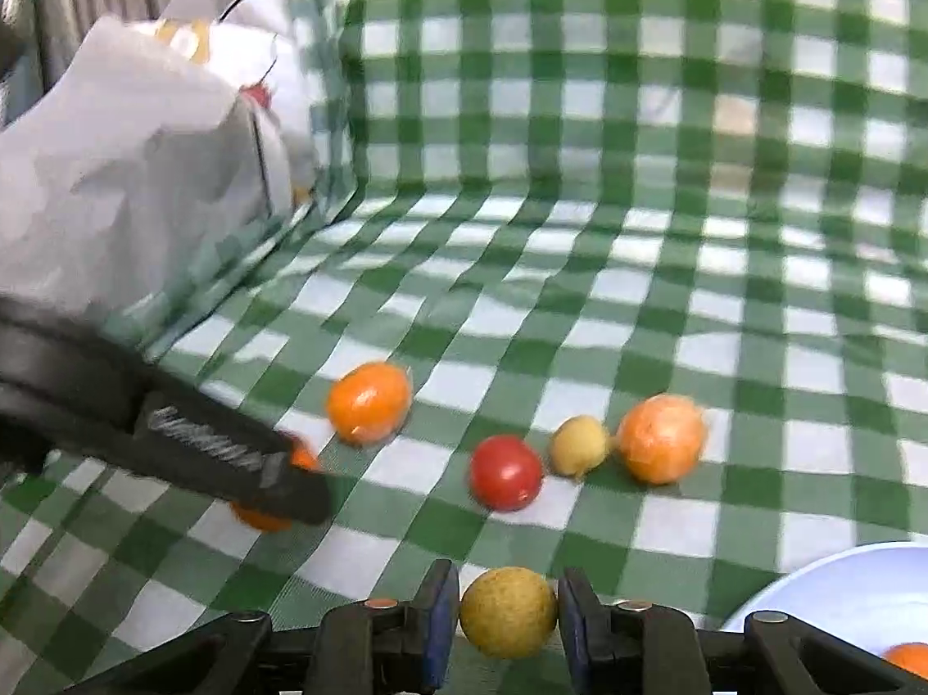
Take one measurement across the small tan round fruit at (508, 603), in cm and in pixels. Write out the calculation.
True size ≈ 2.0 cm
Endpoints: (508, 566), (508, 659)
Apparent size = 659 - 566 = 93 px
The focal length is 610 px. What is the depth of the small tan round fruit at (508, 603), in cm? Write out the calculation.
Depth = focal length · true size / apparent size = 610 · 2.0 / 93 = 13.1 cm
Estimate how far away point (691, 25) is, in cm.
38.4
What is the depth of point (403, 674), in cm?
9.2
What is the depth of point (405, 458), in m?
0.285
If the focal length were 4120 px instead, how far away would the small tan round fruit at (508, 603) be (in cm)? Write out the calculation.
Depth = focal length · true size / apparent size = 4120 · 2.0 / 93 = 88.6 cm
